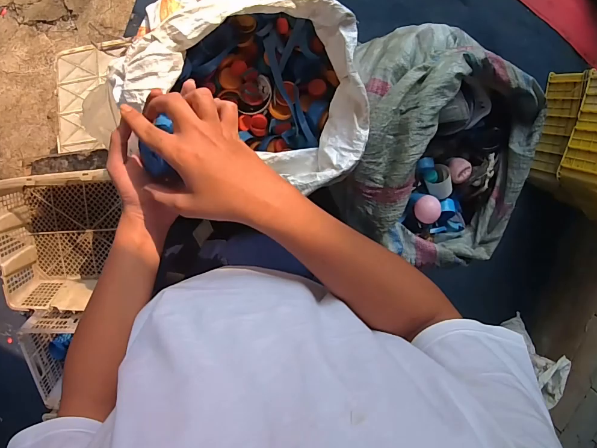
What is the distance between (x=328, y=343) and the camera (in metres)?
0.277

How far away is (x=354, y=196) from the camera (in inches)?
29.28

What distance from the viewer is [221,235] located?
56.9 centimetres

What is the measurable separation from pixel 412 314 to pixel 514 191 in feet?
2.016

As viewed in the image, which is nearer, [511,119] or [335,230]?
[335,230]

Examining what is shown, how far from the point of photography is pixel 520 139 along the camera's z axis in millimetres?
764

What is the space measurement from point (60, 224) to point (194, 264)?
2.208 feet

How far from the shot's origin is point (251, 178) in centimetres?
32.6

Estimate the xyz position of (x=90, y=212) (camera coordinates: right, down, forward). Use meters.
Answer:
(-0.566, -0.031, 0.898)

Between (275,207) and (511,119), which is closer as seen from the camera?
(275,207)

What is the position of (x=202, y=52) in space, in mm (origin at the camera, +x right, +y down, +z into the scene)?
(-142, -266, 514)

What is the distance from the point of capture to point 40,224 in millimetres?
884

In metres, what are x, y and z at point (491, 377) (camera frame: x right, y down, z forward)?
(0.165, 0.126, 0.260)

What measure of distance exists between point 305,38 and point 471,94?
1.323 ft

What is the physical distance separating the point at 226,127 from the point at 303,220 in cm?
11.8

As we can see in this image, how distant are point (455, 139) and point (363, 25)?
80.3cm

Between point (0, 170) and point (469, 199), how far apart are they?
1724 mm

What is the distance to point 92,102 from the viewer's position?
1.451ft

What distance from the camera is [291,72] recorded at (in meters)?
0.564

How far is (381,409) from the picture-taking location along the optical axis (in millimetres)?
207
